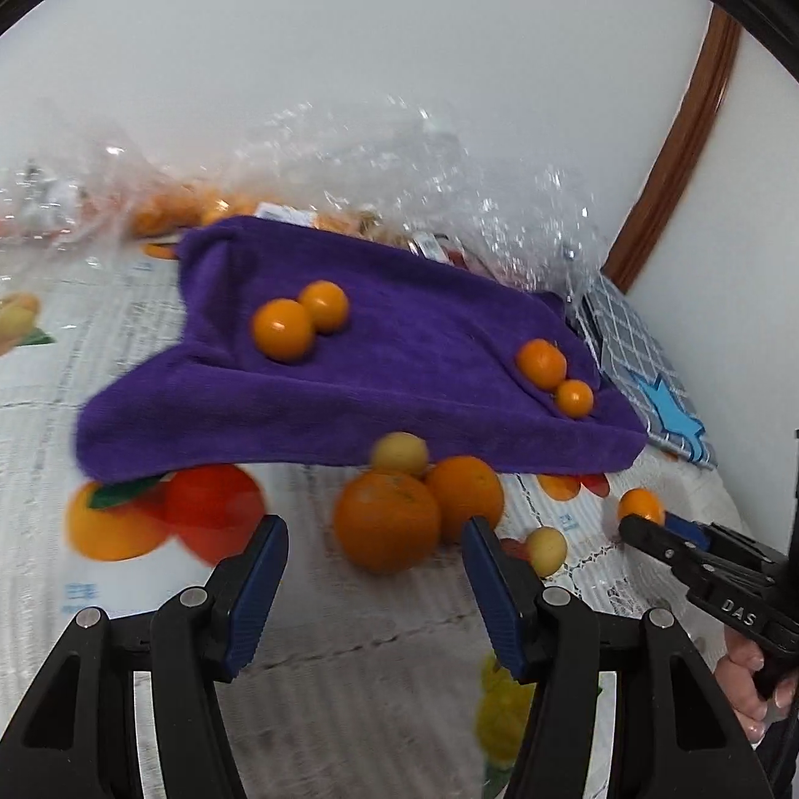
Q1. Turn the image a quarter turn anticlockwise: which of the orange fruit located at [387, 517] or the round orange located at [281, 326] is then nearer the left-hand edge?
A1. The round orange.

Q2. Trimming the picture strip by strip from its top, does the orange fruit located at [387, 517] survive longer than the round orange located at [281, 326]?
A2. Yes.

